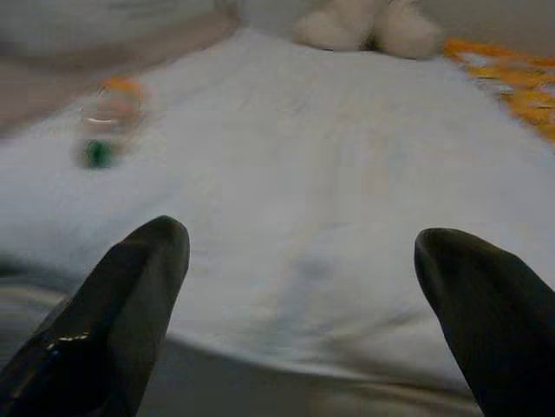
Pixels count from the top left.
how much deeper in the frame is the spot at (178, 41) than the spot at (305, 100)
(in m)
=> 0.246
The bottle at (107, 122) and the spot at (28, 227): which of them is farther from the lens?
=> bottle at (107, 122)
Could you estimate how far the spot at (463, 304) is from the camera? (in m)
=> 0.080
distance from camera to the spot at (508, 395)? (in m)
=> 0.068
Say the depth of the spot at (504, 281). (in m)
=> 0.069
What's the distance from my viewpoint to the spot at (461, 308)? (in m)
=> 0.081
